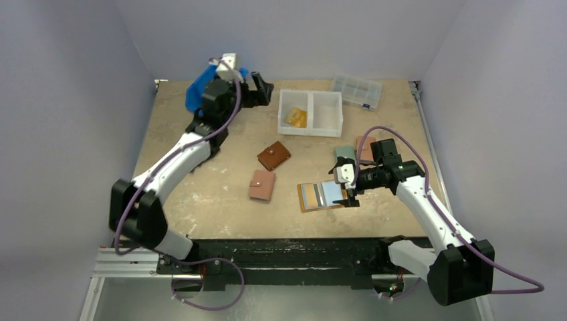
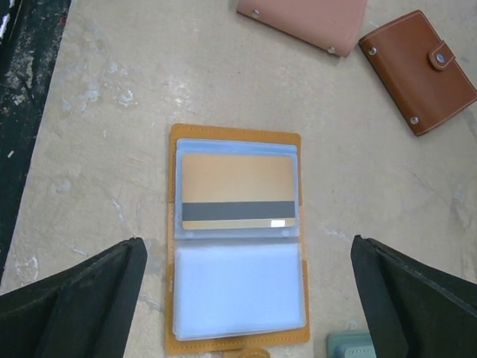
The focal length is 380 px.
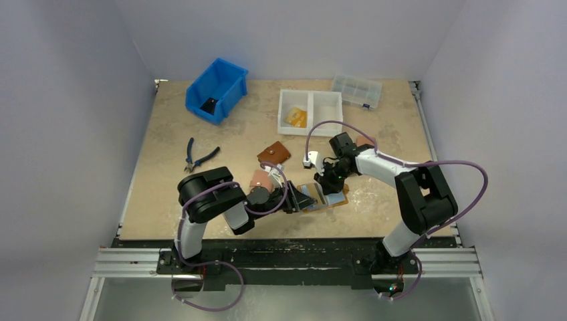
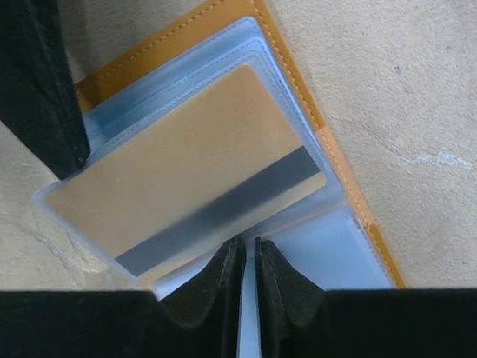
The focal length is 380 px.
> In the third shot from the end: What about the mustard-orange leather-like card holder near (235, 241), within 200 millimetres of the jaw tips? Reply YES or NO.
YES
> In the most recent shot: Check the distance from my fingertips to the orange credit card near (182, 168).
43 millimetres
